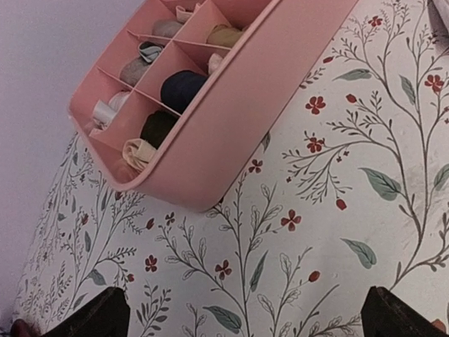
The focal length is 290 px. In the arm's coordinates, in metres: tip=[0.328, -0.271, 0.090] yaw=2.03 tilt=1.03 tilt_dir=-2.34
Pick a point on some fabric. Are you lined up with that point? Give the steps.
Fabric: pixel (321, 195)
Spot straight below the gripper: (313, 304)
Gap right in the image ≈ 0.010 m
Gap up in the image ≈ 0.071 m
Image right, in the arm's axes = (cos(yaw), sin(yaw)) = (cos(2.03), sin(2.03)) = (-0.443, 0.896)
Image up, in the arm's axes = (-sin(yaw), cos(yaw)) = (-0.896, -0.443)
Move = gap right * image right + gap up * image up = 0.010 * (-0.443, 0.896) + 0.071 * (-0.896, -0.443) = (-0.068, -0.022) m
Goal = tip + move = (0.328, -0.271) + (-0.068, -0.022) = (0.260, -0.293) m
Distance to move = sqrt((-0.068)^2 + (-0.022)^2) = 0.071 m
Lined up (within 0.02 m)? 0.071 >= 0.02, so no
